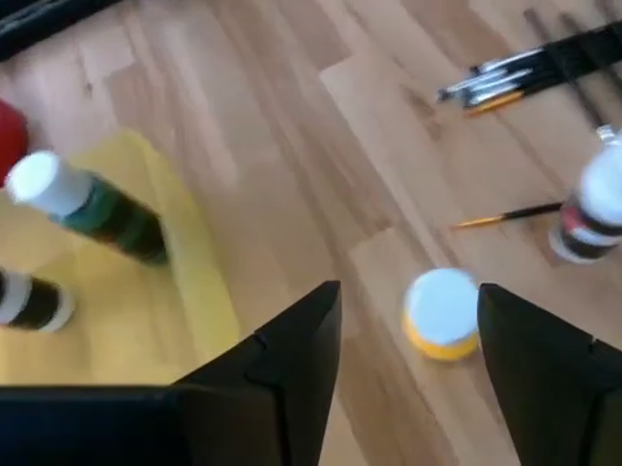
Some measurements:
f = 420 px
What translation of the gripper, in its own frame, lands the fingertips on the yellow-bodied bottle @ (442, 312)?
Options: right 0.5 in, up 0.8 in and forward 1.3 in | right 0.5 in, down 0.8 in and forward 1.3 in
right 0.5 in, down 0.8 in and forward 1.3 in
